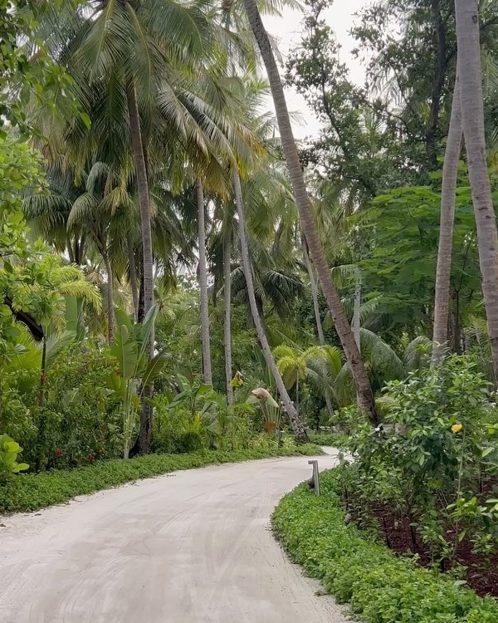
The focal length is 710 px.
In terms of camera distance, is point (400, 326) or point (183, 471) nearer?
point (183, 471)

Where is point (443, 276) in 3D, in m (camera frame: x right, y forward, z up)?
(2.54, 9.22, 0.46)

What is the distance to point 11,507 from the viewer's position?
382 inches

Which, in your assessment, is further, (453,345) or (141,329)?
(141,329)

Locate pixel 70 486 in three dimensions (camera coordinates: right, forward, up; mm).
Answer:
(-2876, 11418, -2806)

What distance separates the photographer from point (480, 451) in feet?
20.0

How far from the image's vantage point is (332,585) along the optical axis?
18.7 ft

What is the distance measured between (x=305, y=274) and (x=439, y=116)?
2346cm

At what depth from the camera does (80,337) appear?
15.2 meters

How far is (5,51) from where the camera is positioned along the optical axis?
2.94 meters

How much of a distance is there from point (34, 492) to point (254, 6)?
7895 mm

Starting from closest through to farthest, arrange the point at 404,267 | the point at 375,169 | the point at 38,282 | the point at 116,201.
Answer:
the point at 38,282
the point at 404,267
the point at 375,169
the point at 116,201

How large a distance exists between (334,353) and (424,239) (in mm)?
16441

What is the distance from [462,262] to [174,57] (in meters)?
8.08

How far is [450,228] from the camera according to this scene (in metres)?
9.06

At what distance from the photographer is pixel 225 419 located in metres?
19.4

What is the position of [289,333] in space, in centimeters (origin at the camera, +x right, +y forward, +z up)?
(189, 3325, -103)

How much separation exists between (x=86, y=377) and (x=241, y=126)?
809cm

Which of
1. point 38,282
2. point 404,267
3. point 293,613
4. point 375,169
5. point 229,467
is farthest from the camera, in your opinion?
point 229,467

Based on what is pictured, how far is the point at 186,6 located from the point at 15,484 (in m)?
11.2

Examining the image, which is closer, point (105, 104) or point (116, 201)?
point (105, 104)

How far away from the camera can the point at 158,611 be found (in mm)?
5311

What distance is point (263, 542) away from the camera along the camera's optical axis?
7.95 meters
